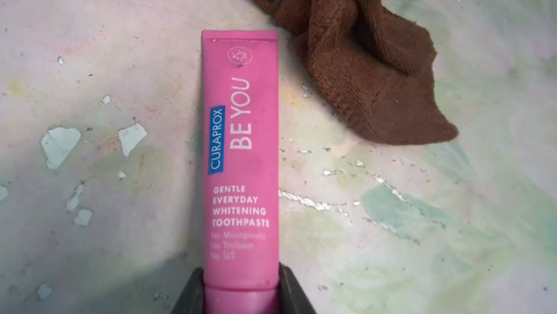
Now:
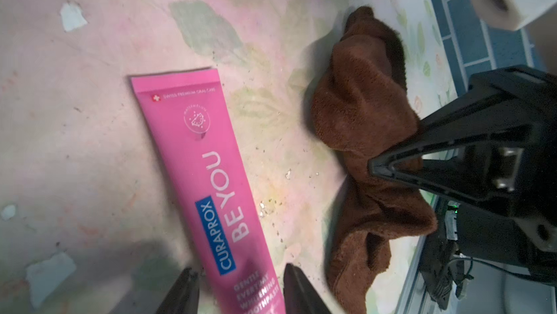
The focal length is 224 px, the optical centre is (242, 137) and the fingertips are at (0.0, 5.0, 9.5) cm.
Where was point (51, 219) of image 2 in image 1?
[129, 103]
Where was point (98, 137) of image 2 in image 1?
[150, 51]
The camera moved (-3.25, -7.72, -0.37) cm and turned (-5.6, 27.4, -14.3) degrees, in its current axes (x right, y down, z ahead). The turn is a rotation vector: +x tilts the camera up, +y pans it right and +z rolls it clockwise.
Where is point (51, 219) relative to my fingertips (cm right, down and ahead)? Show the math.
Same point in image 1: (129, 103)
Lens distortion: small
With the camera's turn undone = (129, 103) rotated by (5.6, -27.4, 14.3) degrees = (-49, -4)
Disparity in y = -4 - 219 = -223 px
Pixels from centre = -4 - 137 = -141 px
Depth = (focal length * move down - pixels from centre * move ahead) / disparity = (224 * (-7.72) - (-141) * (-0.37)) / (-223) = (-1729.28 - 52.17) / (-223) = -1781.45 / (-223) = 8.0 cm
Right of the camera ~ -6.8 cm
Down from the camera ~ 2.7 cm
Offset = (right, down, depth) - fingertips = (-6.8, 2.7, 8.0) - (0.0, 5.0, 9.5) = (-6.8, -2.3, -1.5) cm
If I closed now, would that point be between the fingertips? no
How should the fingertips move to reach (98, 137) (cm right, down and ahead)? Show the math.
Same point in image 1: (150, 51)
Lens distortion: small
With the camera's turn undone = (150, 51) rotated by (5.6, -27.4, 14.3) degrees = (13, -64)
Disparity in y = -64 - 137 = -201 px
Pixels from centre = -64 - 137 = -201 px
Depth = (focal length * move down - pixels from centre * move ahead) / disparity = (224 * (-7.72) - (-201) * (-0.37)) / (-201) = (-1729.28 - 74.37) / (-201) = -1803.65 / (-201) = 9.0 cm
Right of the camera = (x - centre x) * depth / focal length = (98 - 242) * 9.0 / 224 = -5.8 cm
Down from the camera = (y - centre y) * depth / focal length = (137 - 137) * 9.0 / 224 = 0.0 cm
Offset = (right, down, depth) - fingertips = (-5.8, 0.0, 9.0) - (0.0, 5.0, 9.5) = (-5.8, -5.0, -0.5) cm
If I closed now, would that point be between the fingertips? no
